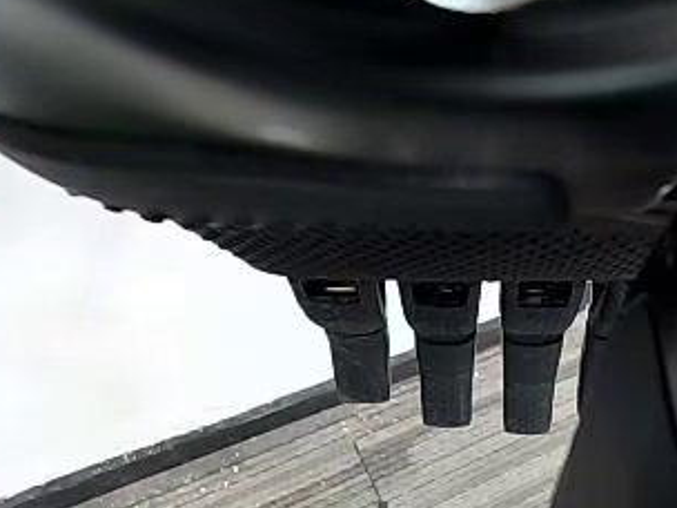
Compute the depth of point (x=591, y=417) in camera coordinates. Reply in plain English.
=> Close to 0.065 m.
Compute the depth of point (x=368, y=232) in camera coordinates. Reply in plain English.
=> Close to 0.071 m.
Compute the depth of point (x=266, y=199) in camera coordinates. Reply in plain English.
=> Close to 0.059 m.
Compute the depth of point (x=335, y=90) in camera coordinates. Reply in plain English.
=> Close to 0.047 m.
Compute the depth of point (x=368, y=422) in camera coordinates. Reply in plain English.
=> Close to 0.547 m.
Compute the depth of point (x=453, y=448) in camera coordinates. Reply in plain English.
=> Close to 0.542 m.
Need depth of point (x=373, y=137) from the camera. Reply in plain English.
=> Its depth is about 0.050 m.
